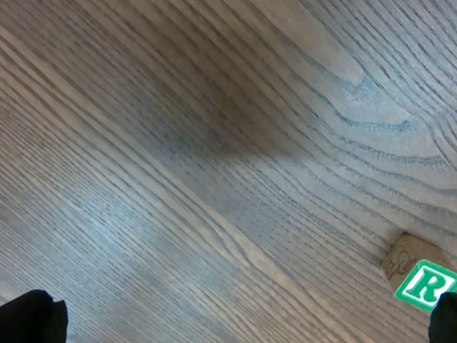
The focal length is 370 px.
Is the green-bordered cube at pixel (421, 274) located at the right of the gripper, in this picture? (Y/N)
Y

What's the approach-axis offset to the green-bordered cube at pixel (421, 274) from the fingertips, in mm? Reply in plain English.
The axial distance from the jaws to the green-bordered cube at pixel (421, 274) is 98 millimetres.

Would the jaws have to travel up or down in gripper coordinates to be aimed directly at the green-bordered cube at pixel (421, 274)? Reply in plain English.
In gripper coordinates, pointing straight at the green-bordered cube at pixel (421, 274) requires the gripper to move down.

